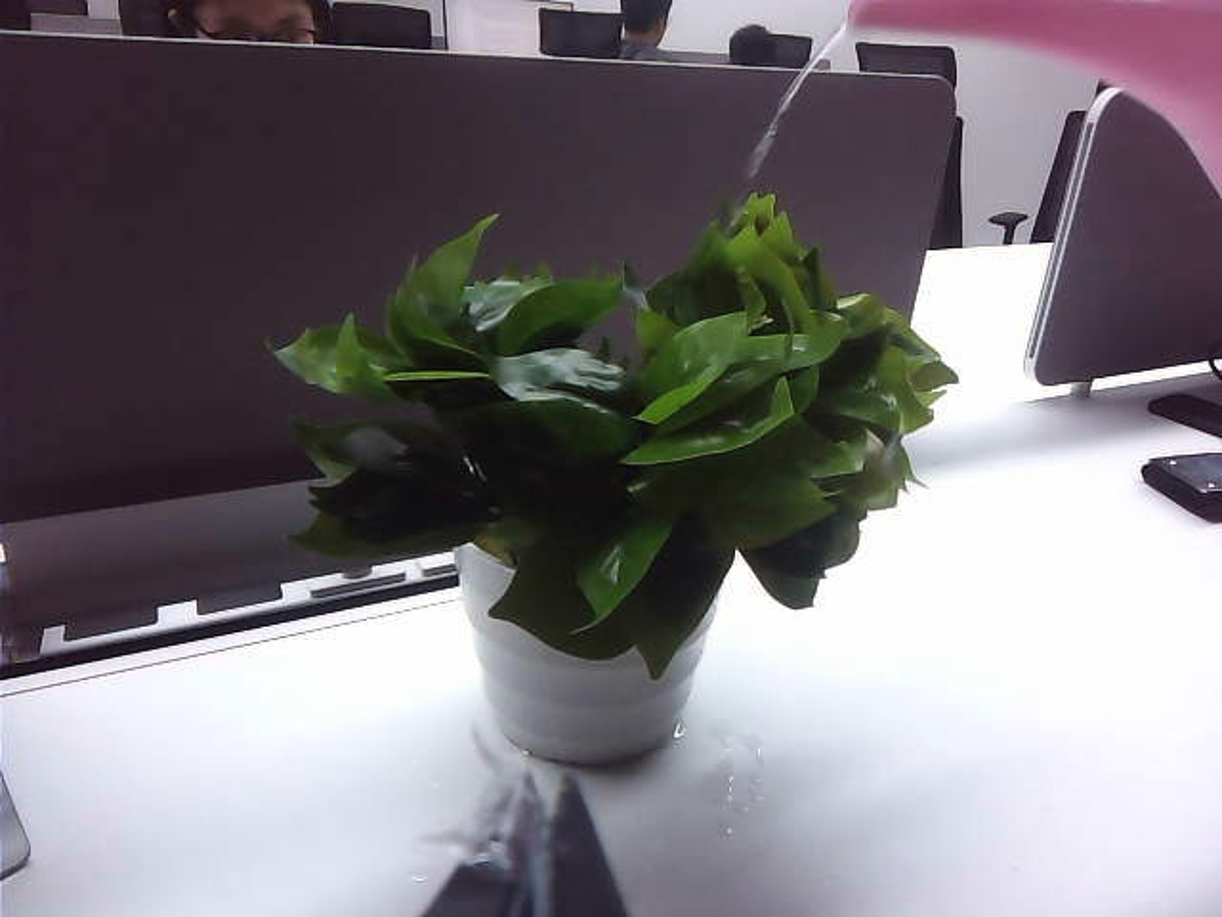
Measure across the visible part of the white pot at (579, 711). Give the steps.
Real size ≈ 12.0 cm
Edges: (476, 642), (686, 699)
Size in the image = √((686 − 476)² + (699 − 642)²) = 218 px
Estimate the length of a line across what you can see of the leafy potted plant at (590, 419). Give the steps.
Real size ≈ 20.7 cm
Edges: (422, 263), (792, 606)
Size in the image = √((792 − 422)² + (606 − 263)²) = 505 px
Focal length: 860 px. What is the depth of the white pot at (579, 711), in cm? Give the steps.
Depth = focal length × real size ÷ size in the image = 860 × 12.0 ÷ 218 = 47.3 cm
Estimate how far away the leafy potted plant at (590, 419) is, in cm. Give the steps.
Depth = focal length × real size ÷ size in the image = 860 × 20.7 ÷ 505 = 35.3 cm
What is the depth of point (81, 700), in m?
0.506
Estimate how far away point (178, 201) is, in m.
0.568
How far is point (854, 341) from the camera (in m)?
0.352
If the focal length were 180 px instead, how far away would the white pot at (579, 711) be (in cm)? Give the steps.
Depth = focal length × real size ÷ size in the image = 180 × 12.0 ÷ 218 = 9.9 cm
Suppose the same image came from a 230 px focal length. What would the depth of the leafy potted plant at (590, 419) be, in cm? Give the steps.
Depth = focal length × real size ÷ size in the image = 230 × 20.7 ÷ 505 = 9.4 cm
